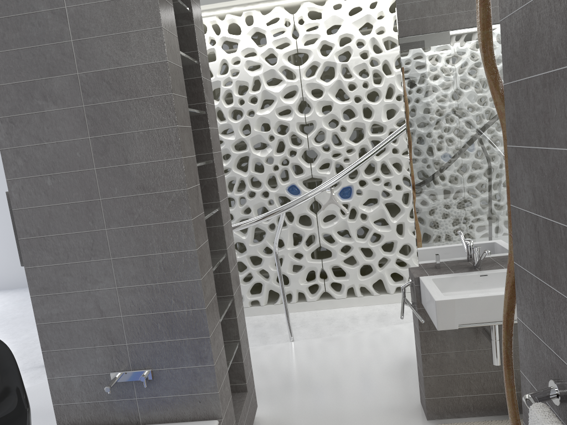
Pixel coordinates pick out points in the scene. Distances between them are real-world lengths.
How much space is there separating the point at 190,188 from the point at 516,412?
57.5 inches

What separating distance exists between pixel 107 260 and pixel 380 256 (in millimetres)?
3414

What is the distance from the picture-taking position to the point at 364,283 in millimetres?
5132

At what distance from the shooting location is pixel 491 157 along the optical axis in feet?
8.73

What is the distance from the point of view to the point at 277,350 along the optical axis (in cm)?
398

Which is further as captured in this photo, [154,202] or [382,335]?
[382,335]

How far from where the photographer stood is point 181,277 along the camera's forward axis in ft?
7.06

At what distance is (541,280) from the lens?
0.98 m

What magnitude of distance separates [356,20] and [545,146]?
421 centimetres

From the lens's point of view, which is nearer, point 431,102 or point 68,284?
point 68,284

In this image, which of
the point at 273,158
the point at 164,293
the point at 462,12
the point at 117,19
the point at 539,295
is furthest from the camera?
the point at 273,158

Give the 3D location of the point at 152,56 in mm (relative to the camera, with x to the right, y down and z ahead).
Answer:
(-538, -640, 2016)

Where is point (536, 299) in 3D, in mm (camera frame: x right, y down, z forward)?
(526, 180, 1022)

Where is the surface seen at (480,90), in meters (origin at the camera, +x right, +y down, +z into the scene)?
(1.05, -0.65, 2.61)

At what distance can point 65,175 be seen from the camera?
2124mm

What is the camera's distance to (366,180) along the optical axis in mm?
4961

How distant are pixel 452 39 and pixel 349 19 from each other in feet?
7.82

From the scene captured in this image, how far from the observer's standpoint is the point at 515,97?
101 cm

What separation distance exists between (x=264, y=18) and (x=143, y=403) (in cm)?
380

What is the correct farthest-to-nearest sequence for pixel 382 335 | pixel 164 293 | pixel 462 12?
pixel 382 335 > pixel 462 12 > pixel 164 293

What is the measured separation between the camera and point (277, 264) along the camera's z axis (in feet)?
13.9

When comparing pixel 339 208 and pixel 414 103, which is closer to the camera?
pixel 414 103

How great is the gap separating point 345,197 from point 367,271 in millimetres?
1411
